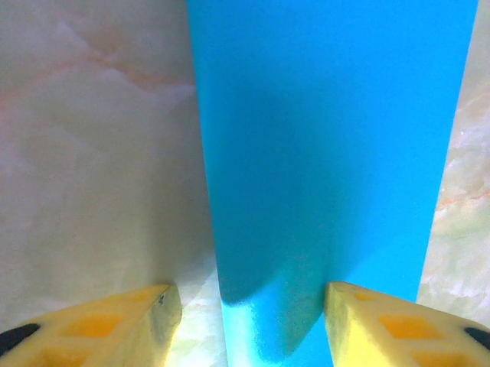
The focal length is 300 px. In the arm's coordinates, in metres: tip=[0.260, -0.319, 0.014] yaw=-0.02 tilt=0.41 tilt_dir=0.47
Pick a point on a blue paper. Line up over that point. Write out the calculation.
Blue paper: pixel (321, 153)
Where the gripper would land: (248, 277)
Gap right in the image ~ 0.020 m
Gap up in the image ~ 0.039 m
Image right, in the arm's axes = (cos(yaw), sin(yaw)) = (cos(-0.02), sin(-0.02)) = (1.000, -0.020)
Image up, in the arm's axes = (-sin(yaw), cos(yaw)) = (0.020, 1.000)
Move = gap right * image right + gap up * image up = 0.020 * (1.000, -0.020) + 0.039 * (0.020, 1.000) = (0.021, 0.039) m
Target = tip + move = (0.260, -0.319) + (0.021, 0.039) = (0.281, -0.280) m
Distance to move = sqrt(0.021**2 + 0.039**2) = 0.044 m
Lined up before moving (within 0.02 m)? 0.044 >= 0.02, so no
